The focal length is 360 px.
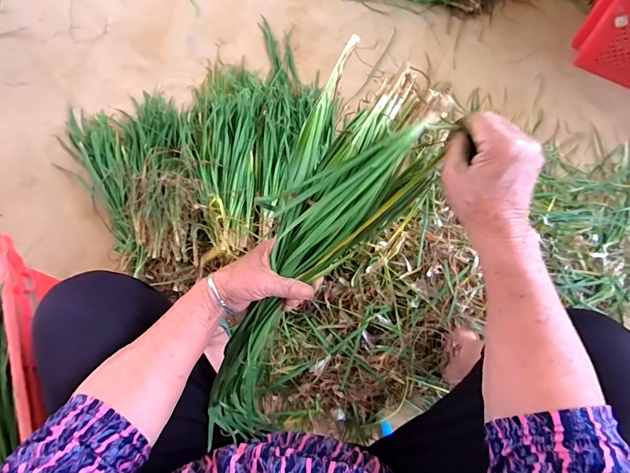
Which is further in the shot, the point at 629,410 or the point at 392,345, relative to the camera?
the point at 392,345

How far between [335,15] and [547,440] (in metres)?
1.263

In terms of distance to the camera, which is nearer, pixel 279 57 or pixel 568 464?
pixel 568 464

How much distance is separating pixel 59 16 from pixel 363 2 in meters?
1.068

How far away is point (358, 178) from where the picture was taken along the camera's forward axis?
35.7 centimetres

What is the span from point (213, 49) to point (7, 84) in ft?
2.174

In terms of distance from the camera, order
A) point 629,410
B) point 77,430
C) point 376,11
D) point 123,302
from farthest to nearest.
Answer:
1. point 376,11
2. point 123,302
3. point 629,410
4. point 77,430

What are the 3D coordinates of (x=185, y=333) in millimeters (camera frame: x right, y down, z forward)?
(-141, 105, 388)

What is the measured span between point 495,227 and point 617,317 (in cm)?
73.2

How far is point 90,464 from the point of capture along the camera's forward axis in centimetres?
30.8

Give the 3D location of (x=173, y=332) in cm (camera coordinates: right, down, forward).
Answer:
(-15.2, 10.3, 38.5)

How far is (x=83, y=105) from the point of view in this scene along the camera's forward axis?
1.104 meters

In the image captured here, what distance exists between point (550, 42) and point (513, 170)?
3.800ft

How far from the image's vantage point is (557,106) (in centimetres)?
105.7

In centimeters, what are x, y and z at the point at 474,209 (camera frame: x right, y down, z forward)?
(14.1, -2.4, 31.7)

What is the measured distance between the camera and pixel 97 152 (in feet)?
3.312

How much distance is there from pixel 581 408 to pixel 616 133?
107.4 centimetres

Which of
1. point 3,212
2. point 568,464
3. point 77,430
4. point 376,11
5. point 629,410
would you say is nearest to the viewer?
point 568,464

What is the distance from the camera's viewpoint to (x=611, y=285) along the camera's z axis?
31.20 inches

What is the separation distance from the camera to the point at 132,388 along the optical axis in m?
0.353

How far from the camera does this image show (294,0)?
3.989 feet

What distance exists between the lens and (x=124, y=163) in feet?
3.181

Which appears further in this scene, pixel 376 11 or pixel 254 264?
pixel 376 11
